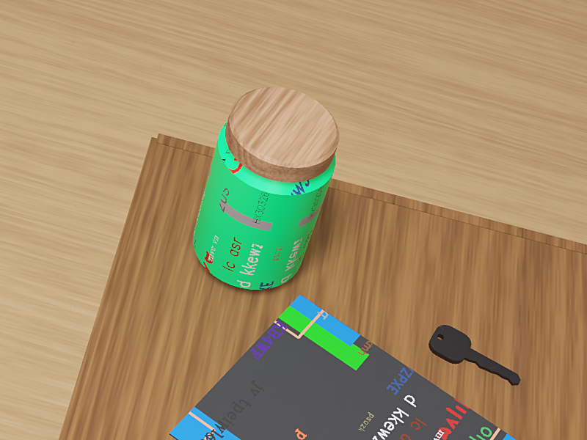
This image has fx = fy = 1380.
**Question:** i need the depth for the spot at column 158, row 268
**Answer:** 76.9cm

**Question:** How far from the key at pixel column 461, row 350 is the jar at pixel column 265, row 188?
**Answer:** 15.5cm

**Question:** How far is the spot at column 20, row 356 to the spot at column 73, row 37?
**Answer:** 38.4cm

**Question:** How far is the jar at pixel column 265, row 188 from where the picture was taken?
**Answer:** 70.8cm

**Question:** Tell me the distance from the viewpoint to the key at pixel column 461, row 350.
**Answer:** 77.4cm

